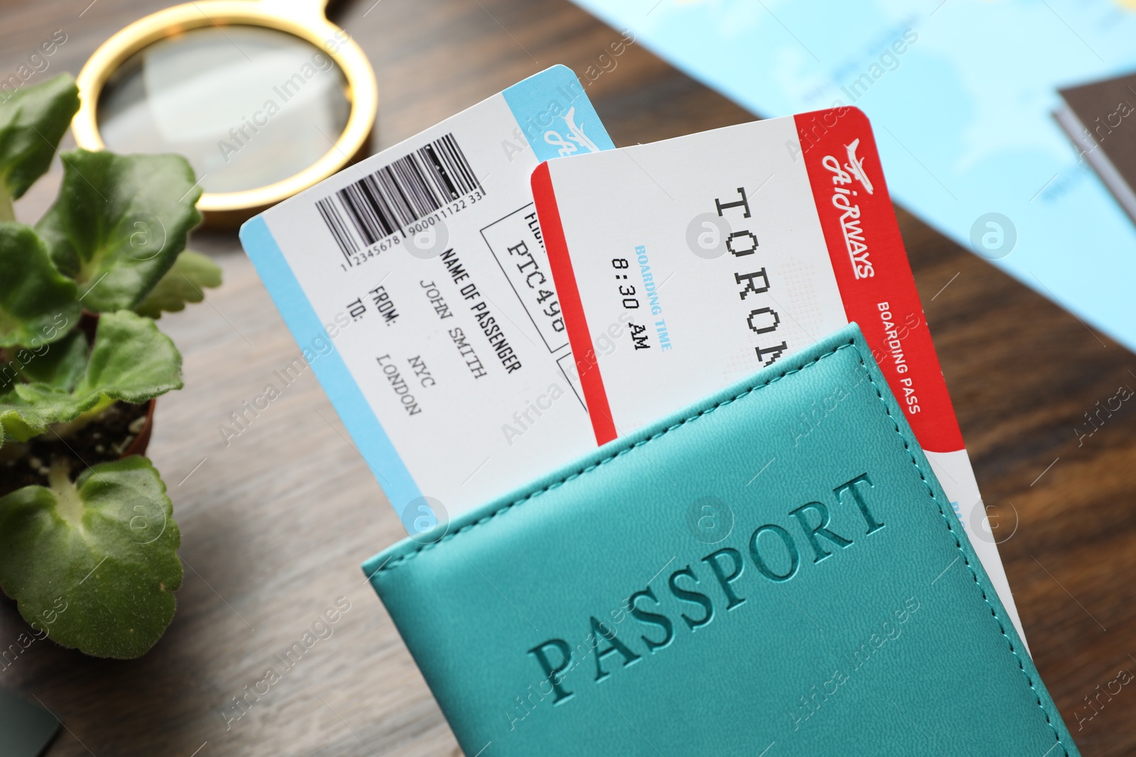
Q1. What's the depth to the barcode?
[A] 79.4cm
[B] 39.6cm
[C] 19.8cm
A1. C

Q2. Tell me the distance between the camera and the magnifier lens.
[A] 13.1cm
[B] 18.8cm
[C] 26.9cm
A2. C

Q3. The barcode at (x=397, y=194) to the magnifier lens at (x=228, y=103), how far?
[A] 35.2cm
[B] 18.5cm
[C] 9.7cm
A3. C

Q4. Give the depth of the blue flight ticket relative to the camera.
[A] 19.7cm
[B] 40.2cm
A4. A

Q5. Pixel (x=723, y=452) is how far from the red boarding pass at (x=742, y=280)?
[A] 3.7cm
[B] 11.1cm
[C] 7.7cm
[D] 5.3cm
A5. A

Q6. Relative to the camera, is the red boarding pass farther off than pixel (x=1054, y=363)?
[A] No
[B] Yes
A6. A

